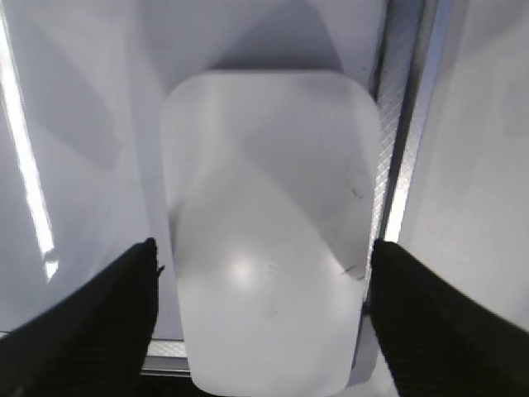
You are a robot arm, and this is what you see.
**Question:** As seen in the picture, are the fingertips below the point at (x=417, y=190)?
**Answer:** Yes.

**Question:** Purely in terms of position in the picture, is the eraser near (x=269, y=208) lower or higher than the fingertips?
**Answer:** In the picture, the eraser near (x=269, y=208) appears higher than the fingertips.

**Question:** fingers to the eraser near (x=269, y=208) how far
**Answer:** 0.7 in, roughly.

